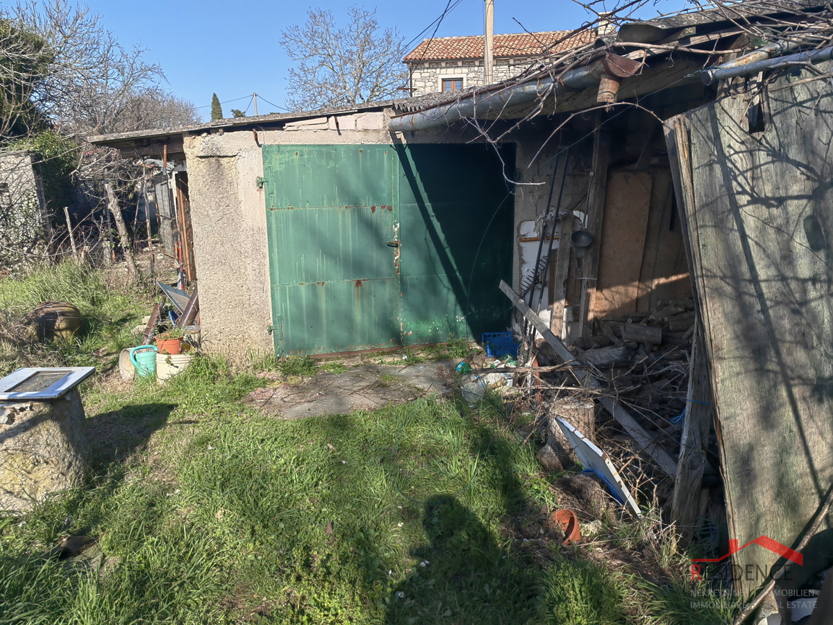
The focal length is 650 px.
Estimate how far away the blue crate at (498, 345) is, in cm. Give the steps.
Opposite edges: (482, 344), (518, 344)
True size ≈ 34.9 cm
Size in pixels = 518 - 482 = 36 px
Distance = focal length · true size / size in pixels = 650 · 34.9 / 36 = 630.1 cm
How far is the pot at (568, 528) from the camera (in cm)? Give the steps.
Opposite edges: (557, 509), (570, 543)
True size ≈ 17.0 cm
Size in pixels = √((570 - 557)² + (543 - 509)²) = 36 px
Distance = focal length · true size / size in pixels = 650 · 17.0 / 36 = 306.9 cm
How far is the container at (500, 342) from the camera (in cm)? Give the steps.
Opposite edges: (483, 344), (519, 344)
True size ≈ 34.9 cm
Size in pixels = 519 - 483 = 36 px
Distance = focal length · true size / size in pixels = 650 · 34.9 / 36 = 630.1 cm
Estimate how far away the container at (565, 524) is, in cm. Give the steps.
Opposite edges: (561, 508), (573, 540)
True size ≈ 16.2 cm
Size in pixels = √((573 - 561)² + (540 - 508)²) = 34 px
Distance = focal length · true size / size in pixels = 650 · 16.2 / 34 = 309.7 cm
